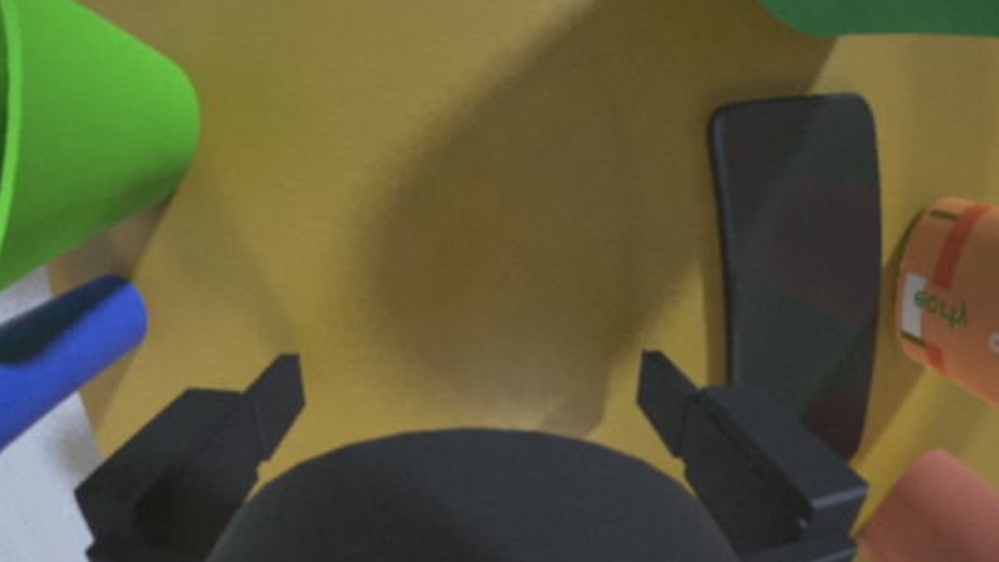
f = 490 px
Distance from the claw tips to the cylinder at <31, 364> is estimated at 11.6 cm.
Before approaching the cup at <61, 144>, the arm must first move 6.6 cm left and 6.6 cm up.
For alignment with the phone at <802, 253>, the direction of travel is right.
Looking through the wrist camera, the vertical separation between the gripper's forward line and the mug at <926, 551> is 10.2 cm down.
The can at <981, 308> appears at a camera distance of 9.8 cm.
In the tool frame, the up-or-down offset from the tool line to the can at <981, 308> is 2.9 cm up.
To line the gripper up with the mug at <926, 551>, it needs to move 23.0 cm right.
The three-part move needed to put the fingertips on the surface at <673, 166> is 5.9 cm right, 6.1 cm up and 1.0 cm forward.
